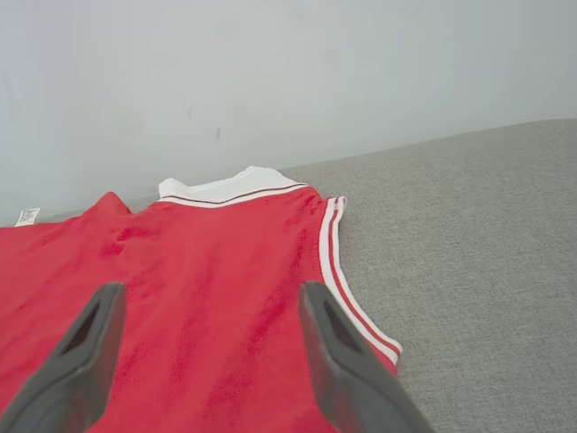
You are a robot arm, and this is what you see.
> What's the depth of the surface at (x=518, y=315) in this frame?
28.2 cm
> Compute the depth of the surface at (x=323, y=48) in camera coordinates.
57.6 cm
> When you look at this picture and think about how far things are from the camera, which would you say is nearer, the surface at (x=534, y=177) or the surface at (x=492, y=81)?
the surface at (x=534, y=177)
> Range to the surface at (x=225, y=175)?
66.0 cm
